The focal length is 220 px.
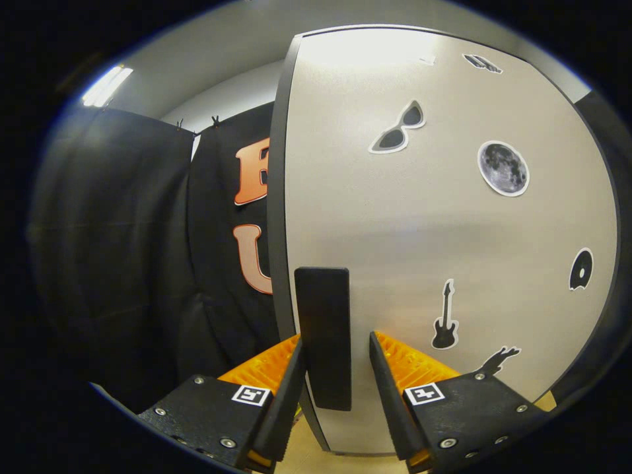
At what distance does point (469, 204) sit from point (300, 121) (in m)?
0.15

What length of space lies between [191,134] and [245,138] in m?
0.42

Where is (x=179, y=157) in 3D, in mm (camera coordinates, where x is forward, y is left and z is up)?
(864, 696, 461)

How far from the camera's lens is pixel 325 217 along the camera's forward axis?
15.5 centimetres

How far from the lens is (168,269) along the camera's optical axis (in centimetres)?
77.8

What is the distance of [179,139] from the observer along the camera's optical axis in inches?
33.52

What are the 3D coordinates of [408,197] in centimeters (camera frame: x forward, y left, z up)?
(13.6, -6.2, 3.1)

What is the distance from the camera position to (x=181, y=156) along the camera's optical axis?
2.862 ft

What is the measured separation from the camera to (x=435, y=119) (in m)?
0.12

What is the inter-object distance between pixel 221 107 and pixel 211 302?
1178 millimetres

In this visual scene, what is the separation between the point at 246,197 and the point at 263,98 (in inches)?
24.27

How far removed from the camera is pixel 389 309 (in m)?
0.14

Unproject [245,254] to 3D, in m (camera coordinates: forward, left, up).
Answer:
(0.806, 0.275, -0.075)

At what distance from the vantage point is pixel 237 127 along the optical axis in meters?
0.85

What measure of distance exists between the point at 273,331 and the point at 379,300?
75.4cm

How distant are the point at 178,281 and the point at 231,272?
27.1 cm

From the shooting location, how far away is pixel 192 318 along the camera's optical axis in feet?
2.60

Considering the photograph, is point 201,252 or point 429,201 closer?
point 429,201

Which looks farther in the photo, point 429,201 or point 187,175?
point 187,175

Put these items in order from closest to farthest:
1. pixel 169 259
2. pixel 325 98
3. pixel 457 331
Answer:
pixel 457 331 < pixel 325 98 < pixel 169 259

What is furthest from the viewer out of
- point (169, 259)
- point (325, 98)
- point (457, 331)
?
point (169, 259)

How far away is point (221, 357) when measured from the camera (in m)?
0.81
